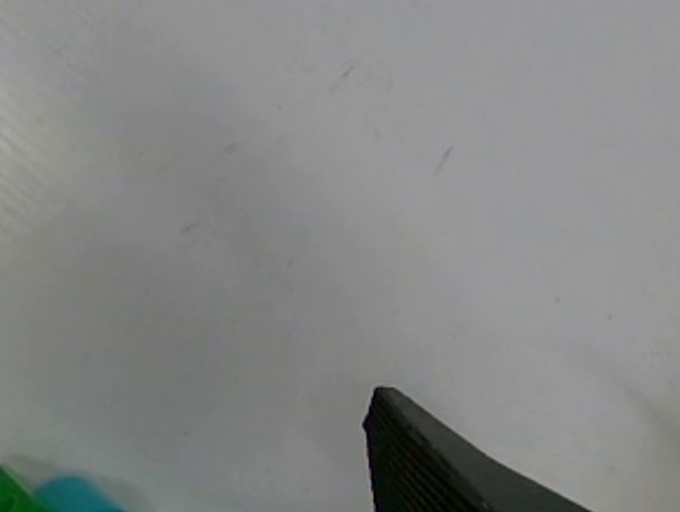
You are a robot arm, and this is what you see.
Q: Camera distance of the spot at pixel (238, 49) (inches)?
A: 15.7 inches
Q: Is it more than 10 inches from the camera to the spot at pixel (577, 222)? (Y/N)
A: Y
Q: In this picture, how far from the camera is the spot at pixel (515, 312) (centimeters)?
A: 46.2 centimeters
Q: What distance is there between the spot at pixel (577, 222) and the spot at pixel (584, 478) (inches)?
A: 5.1 inches
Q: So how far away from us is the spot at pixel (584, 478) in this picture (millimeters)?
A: 479 millimeters
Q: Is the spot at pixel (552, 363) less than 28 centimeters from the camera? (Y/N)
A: N
